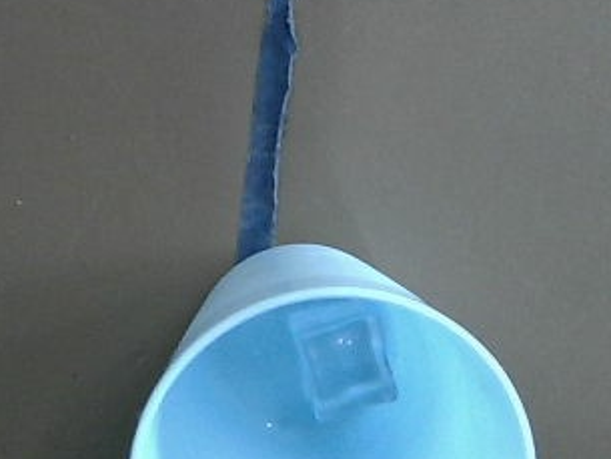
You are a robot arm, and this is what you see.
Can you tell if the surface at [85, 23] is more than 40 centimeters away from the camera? no
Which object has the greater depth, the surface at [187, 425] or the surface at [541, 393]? surface at [541, 393]
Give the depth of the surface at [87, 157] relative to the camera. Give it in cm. 24.3
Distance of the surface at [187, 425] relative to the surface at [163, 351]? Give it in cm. 3.5
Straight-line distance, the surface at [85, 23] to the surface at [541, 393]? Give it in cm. 16.1
